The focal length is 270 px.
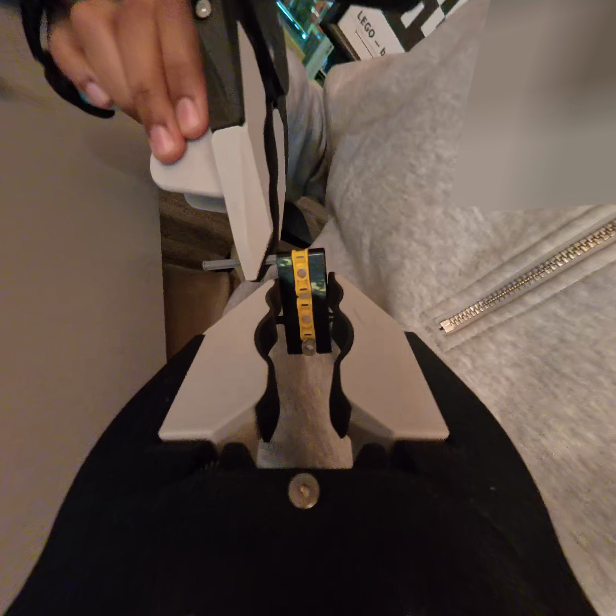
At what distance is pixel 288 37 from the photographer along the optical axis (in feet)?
10.731

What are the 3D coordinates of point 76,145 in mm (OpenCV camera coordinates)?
(-187, -131, 216)

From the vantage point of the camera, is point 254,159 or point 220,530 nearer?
point 220,530

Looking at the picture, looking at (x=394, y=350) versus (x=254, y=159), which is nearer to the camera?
(x=394, y=350)

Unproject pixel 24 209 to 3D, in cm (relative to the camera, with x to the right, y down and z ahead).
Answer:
(-17.3, -6.0, 16.3)

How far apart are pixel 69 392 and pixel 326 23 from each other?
0.710 meters

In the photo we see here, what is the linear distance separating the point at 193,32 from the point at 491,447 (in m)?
0.176

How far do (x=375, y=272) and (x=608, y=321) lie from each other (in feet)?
0.377

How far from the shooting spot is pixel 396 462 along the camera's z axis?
0.065 metres

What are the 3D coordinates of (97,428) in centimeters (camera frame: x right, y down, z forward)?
(-10.3, 5.8, 13.0)

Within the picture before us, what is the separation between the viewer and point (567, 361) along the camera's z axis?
0.119m

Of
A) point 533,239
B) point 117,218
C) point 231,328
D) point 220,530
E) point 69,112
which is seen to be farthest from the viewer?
point 69,112

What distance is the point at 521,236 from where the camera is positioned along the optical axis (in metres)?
0.135

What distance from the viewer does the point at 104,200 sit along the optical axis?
205 millimetres

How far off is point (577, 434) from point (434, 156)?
16.4 cm

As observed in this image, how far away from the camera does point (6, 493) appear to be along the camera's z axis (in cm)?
10.2

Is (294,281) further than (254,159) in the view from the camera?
Yes

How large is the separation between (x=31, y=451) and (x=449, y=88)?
0.965 feet

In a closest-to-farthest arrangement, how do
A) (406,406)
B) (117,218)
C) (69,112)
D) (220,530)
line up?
(220,530) → (406,406) → (117,218) → (69,112)

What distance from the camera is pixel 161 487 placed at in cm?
5.4

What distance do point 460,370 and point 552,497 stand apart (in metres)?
0.061

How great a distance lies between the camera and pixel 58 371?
132 millimetres

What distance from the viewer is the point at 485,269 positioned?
0.143 m
